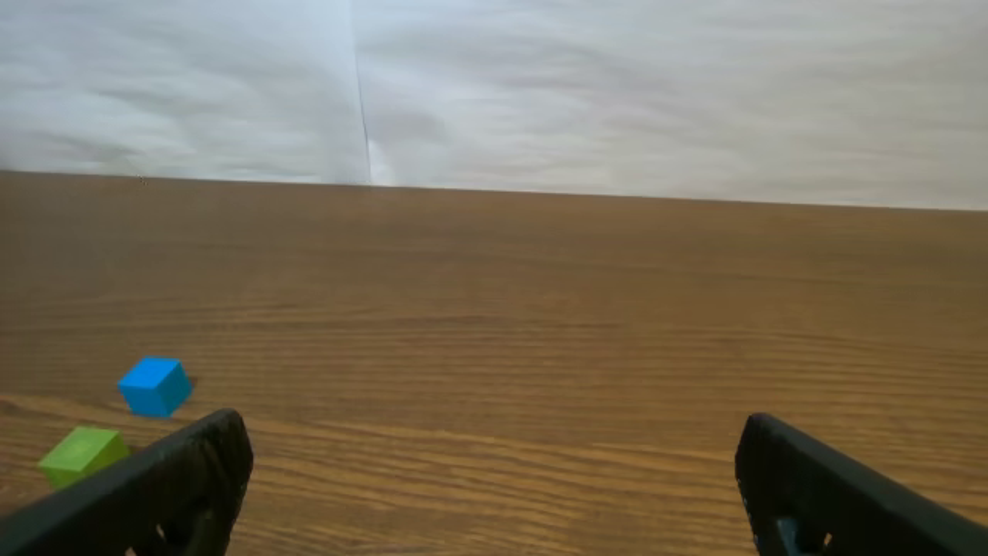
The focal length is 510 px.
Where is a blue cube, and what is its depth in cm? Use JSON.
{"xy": [156, 386], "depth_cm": 31.7}
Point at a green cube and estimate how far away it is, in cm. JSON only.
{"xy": [90, 448], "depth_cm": 27.3}
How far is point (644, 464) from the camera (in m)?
0.30
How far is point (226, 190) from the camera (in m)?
0.65
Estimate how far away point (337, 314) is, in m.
0.42
